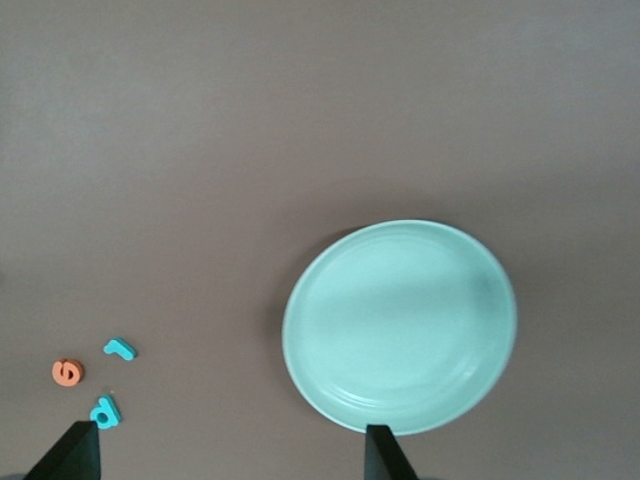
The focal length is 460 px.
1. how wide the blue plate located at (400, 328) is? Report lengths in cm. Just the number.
19.8
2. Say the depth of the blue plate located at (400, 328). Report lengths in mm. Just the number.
410
